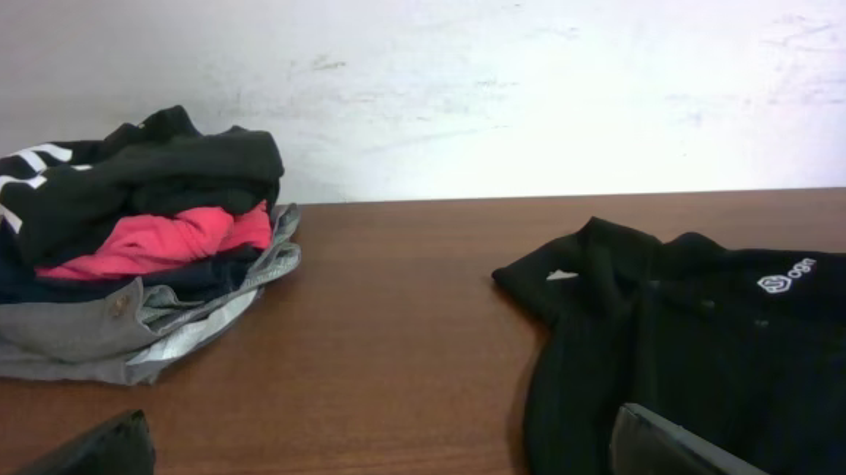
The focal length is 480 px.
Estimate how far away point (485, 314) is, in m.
0.41
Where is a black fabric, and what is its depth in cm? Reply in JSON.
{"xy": [161, 170], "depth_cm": 37.0}
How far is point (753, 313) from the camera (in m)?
0.39
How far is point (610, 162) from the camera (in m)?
0.61
